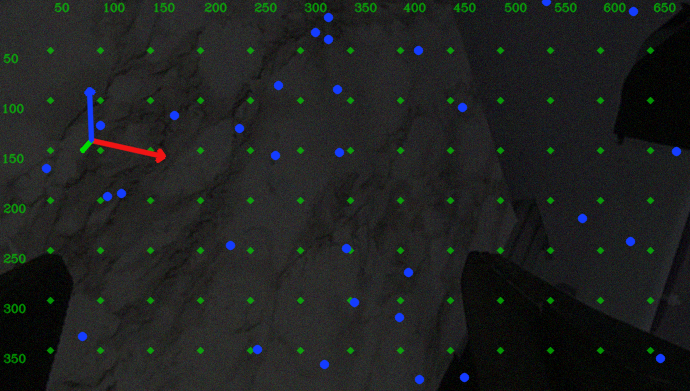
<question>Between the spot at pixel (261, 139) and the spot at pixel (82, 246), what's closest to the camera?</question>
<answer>The spot at pixel (82, 246)</answer>
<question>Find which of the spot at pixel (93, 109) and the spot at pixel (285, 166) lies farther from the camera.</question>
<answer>The spot at pixel (285, 166)</answer>
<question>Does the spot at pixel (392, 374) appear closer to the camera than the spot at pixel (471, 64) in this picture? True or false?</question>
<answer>True</answer>
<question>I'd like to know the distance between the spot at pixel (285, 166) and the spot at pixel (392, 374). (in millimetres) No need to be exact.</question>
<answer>About 193 millimeters</answer>
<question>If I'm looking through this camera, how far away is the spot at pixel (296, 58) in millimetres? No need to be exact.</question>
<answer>About 479 millimeters</answer>
